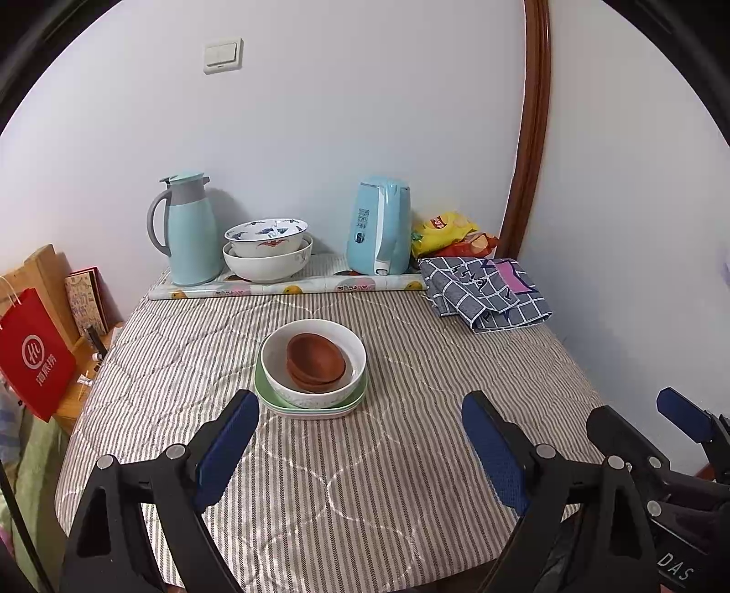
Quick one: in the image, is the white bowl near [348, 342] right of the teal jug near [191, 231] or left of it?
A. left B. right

B

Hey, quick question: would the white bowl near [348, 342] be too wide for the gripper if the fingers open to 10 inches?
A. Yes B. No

B

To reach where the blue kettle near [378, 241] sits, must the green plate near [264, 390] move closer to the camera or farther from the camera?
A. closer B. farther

B

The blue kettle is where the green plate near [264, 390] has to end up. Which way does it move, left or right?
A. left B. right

B

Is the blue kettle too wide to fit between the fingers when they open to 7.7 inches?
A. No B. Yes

A

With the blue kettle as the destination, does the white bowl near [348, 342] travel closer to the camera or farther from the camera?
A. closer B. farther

B

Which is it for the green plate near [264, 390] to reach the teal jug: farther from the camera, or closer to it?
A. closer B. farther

B

